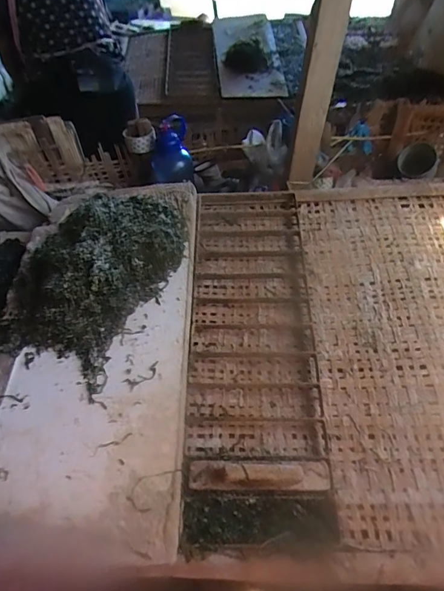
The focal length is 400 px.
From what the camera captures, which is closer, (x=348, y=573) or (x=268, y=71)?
(x=348, y=573)

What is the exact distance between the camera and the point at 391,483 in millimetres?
622

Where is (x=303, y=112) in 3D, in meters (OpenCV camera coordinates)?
(0.188, -0.421, 0.924)

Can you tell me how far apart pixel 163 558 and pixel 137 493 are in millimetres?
91

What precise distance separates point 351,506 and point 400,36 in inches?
102.34

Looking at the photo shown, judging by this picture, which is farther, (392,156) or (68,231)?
(392,156)

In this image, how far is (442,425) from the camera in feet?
2.163

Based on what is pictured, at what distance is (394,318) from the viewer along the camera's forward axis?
0.773 meters

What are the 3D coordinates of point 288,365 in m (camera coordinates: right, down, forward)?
(0.123, 0.130, 0.744)

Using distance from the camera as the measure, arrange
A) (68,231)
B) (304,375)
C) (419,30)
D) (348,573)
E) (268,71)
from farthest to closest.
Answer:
(419,30) > (268,71) > (68,231) > (304,375) > (348,573)

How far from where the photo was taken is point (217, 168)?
117.5 cm

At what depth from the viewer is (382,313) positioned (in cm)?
78.5

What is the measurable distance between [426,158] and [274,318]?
0.741m

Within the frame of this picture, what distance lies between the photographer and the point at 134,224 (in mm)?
804

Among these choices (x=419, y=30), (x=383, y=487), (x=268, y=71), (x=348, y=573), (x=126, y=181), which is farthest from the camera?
(x=419, y=30)

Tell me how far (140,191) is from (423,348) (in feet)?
2.261

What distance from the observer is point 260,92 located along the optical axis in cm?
184.2

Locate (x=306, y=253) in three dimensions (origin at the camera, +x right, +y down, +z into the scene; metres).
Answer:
(0.186, -0.093, 0.887)

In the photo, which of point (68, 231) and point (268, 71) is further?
point (268, 71)

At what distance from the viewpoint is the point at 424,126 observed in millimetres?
1171

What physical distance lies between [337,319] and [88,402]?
485mm

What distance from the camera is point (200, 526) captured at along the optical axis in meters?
0.581

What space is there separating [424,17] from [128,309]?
7.909 feet
